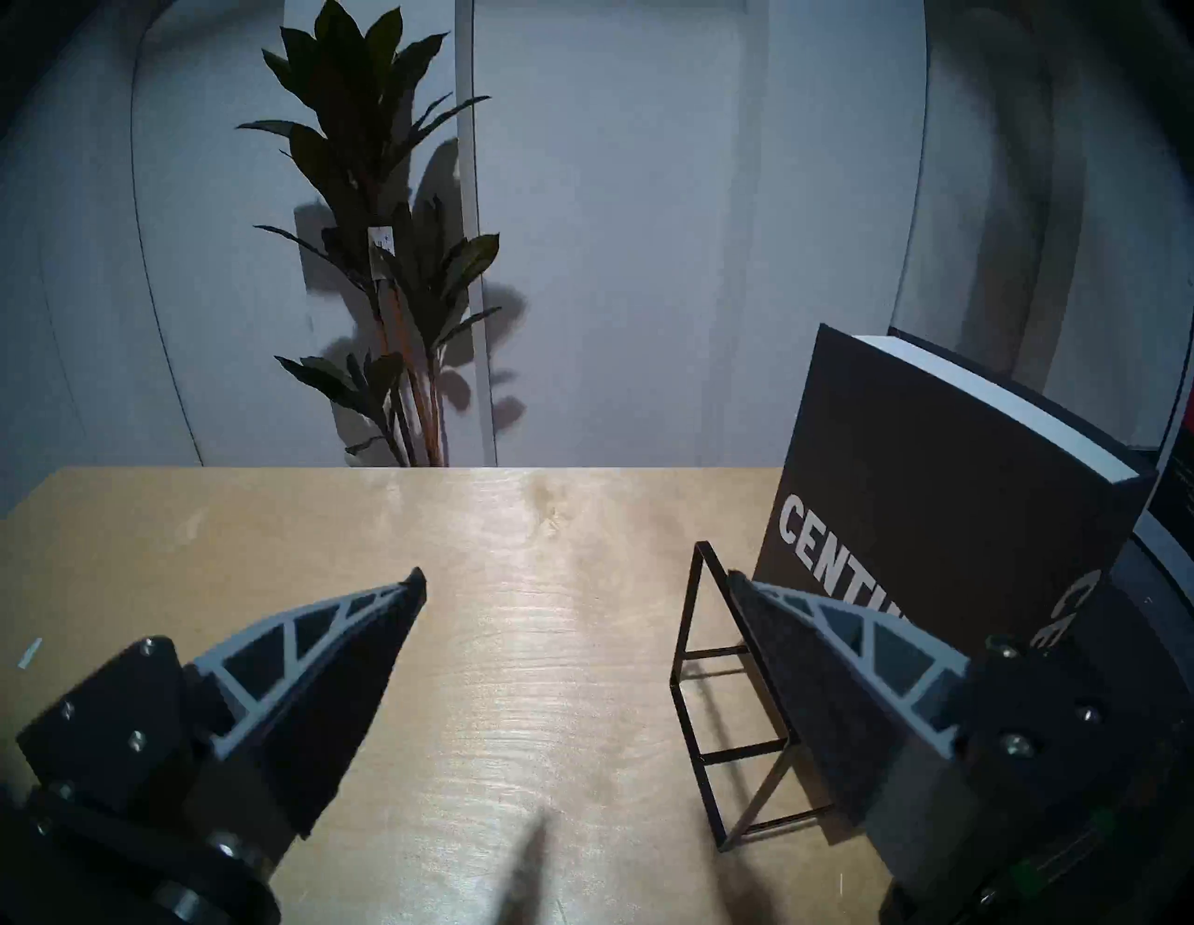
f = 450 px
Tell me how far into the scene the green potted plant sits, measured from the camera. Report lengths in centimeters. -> The green potted plant sits about 79 cm away.
